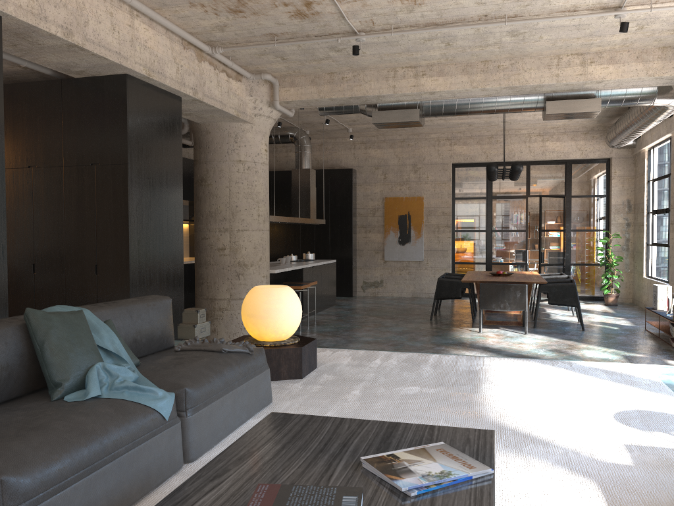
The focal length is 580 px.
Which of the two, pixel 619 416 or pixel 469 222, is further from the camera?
pixel 469 222

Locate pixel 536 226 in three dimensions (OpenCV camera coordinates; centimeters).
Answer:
(654, -88, 1918)

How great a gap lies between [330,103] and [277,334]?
4.70 meters

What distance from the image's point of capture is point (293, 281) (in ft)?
32.1

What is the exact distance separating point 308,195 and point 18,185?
623 cm

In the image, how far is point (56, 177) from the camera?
5.75m

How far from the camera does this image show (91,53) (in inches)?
192

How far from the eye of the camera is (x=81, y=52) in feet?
15.9

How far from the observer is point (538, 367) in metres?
4.56

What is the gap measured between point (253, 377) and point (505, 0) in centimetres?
419

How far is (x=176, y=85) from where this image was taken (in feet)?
20.0

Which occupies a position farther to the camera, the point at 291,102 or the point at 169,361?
the point at 291,102

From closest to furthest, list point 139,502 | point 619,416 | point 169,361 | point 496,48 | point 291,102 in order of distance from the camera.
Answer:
point 139,502 → point 169,361 → point 619,416 → point 496,48 → point 291,102

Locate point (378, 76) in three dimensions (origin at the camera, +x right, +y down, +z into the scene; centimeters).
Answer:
(55, -232, 765)

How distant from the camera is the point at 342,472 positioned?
5.94 ft

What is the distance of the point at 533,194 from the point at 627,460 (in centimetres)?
1119

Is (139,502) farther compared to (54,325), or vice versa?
(54,325)

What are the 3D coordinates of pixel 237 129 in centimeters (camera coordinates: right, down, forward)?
(-136, -169, 799)

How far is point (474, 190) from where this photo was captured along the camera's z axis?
13535mm

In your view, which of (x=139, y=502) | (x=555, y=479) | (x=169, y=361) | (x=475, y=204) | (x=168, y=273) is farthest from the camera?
(x=475, y=204)

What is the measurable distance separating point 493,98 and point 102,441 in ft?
23.6

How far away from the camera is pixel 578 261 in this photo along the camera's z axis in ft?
42.6

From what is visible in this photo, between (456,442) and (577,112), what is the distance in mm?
6565
